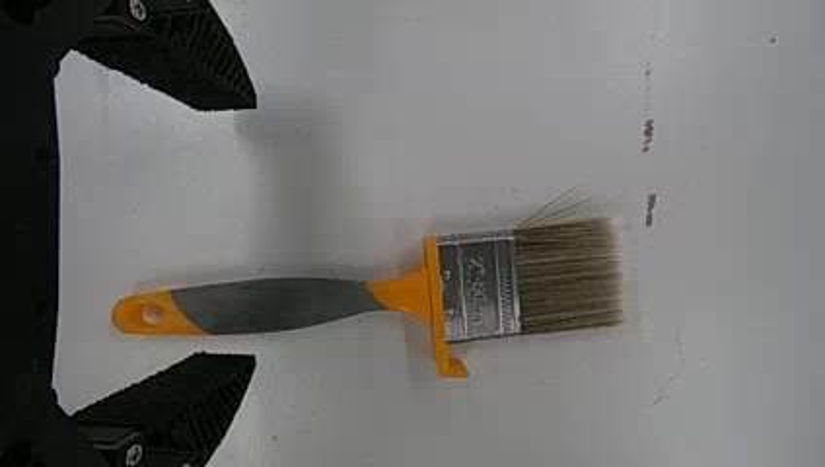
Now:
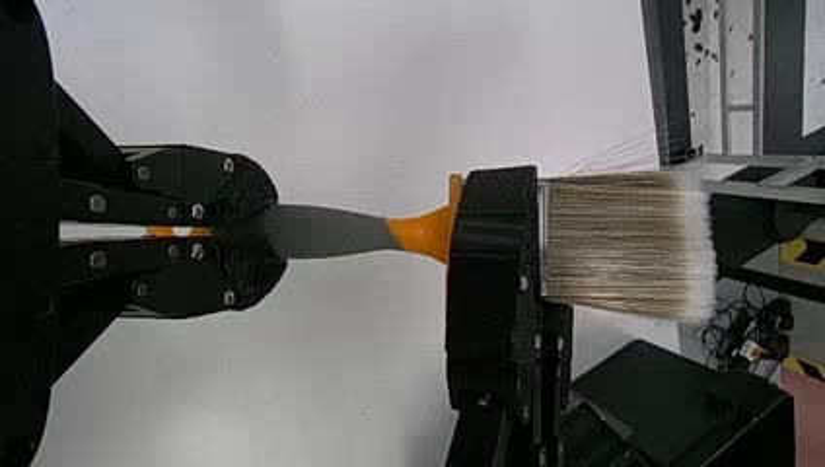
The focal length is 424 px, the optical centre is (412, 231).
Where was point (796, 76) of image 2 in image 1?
out of view
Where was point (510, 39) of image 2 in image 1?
[635, 379]
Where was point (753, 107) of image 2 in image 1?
out of view
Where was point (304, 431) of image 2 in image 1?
out of view
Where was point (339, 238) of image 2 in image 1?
moved
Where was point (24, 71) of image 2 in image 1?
on the gripper
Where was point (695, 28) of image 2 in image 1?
out of view
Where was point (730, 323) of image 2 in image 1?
out of view
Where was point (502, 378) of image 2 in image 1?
moved
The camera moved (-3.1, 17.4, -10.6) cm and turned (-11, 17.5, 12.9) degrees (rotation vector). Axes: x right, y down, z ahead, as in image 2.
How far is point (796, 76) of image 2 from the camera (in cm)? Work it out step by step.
In image 1: out of view, so can't triangulate
Depth by eye ≈ 177.7 cm
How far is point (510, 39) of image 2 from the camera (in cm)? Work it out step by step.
In image 1: (635, 379)
Lens distortion: small
With the camera's turn undone = (635, 379) rotated by (11, -17.5, -12.9) degrees = (499, 250)
Disparity in y = 250 - 39 = 211 px
Pixels from centre = 250 - 231 = 19 px
Depth = (focal length * move down - pixels from centre * move ahead) / disparity = (424 * 17.4 - 19 * (-10.6)) / 211 = (7377.6 - (-201.4)) / 211 = 7579 / 211 = 35.9 cm
